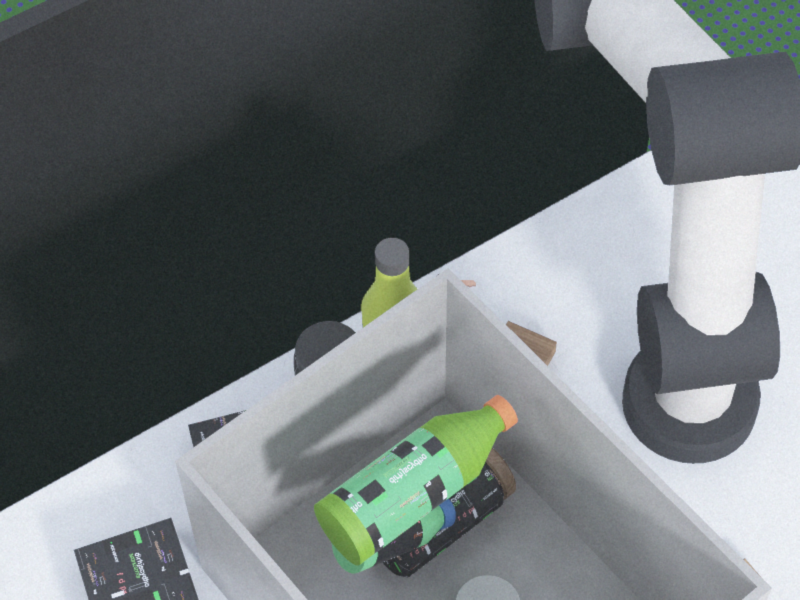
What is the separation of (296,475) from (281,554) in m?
0.08

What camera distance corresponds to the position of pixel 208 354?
2193mm

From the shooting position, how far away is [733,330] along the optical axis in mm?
1653

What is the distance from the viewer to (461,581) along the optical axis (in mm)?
1720

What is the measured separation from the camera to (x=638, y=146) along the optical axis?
2430 mm

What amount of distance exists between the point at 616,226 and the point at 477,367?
31.1cm

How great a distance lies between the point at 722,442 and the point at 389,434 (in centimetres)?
31.9

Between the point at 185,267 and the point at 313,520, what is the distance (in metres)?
0.40

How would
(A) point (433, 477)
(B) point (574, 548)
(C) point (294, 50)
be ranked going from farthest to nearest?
1. (C) point (294, 50)
2. (B) point (574, 548)
3. (A) point (433, 477)

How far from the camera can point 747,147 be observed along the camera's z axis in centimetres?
150.0

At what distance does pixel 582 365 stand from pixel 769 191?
297mm

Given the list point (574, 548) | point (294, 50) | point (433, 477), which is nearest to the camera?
point (433, 477)

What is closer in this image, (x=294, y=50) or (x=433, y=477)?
(x=433, y=477)

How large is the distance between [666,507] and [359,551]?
258 millimetres

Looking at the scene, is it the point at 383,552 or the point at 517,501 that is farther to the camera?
the point at 517,501

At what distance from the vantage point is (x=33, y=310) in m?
1.92

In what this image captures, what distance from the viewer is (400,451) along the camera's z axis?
5.126 ft

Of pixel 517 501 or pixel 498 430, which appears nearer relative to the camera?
pixel 498 430

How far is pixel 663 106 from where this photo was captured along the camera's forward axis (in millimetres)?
1515

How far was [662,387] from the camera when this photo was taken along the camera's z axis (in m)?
1.67

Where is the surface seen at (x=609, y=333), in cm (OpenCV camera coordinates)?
(21.1, 3.4, 186.5)

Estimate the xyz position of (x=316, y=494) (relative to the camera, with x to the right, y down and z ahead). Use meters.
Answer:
(-0.080, 0.186, 1.770)

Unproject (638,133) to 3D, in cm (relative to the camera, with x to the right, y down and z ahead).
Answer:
(31.0, -21.6, 240.3)
